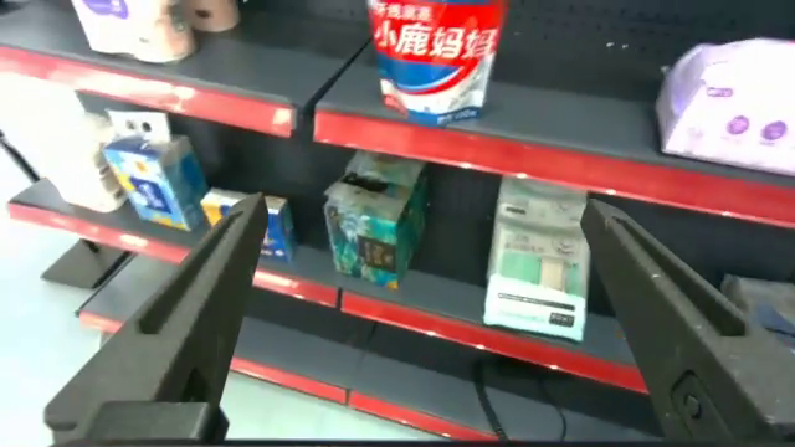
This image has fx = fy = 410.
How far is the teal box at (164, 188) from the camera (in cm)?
77.9
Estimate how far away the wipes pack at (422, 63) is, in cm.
46.4
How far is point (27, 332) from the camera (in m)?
1.149
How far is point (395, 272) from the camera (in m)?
0.739
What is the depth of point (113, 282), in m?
1.123
